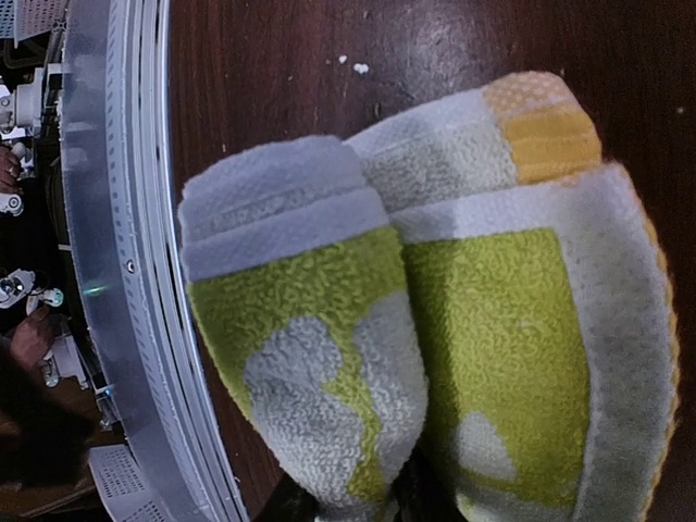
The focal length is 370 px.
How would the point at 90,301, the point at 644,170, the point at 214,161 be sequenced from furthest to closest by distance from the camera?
the point at 90,301 → the point at 214,161 → the point at 644,170

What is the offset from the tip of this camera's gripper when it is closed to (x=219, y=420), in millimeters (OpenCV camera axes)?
(-82, 42, 105)

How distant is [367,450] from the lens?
0.060m

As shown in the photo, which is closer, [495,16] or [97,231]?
[495,16]

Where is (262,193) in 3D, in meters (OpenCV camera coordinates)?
(-0.015, -0.011, 0.059)

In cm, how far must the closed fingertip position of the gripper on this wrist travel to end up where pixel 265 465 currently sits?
10.8

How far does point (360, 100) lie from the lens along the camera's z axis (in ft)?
0.287

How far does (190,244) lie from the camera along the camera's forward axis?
62 millimetres

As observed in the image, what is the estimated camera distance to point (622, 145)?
5.2cm

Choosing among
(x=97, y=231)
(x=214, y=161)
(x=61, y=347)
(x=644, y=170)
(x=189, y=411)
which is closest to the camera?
(x=644, y=170)

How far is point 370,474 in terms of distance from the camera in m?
0.060

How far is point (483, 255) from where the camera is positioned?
0.058 metres

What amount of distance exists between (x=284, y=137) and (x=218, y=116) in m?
0.043

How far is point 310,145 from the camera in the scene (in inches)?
2.41

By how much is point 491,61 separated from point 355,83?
3.6cm

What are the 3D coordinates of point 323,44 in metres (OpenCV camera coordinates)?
(-0.008, -0.060, 0.091)

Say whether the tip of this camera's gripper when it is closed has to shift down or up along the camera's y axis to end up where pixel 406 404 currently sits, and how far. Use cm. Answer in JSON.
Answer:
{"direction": "up", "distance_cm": 2.9}

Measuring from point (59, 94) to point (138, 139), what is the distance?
0.539m

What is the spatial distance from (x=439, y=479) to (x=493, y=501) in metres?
0.014

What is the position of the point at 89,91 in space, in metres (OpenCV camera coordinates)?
(-0.264, -0.167, 0.277)

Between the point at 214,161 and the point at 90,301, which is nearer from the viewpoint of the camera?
the point at 214,161

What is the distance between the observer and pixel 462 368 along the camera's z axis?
0.203 ft

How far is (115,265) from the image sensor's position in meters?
0.275

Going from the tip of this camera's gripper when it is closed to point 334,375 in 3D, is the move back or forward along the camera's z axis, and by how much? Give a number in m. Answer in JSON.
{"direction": "back", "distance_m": 0.033}

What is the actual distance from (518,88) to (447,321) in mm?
43

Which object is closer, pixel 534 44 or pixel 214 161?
pixel 534 44

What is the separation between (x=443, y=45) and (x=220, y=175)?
0.055 meters
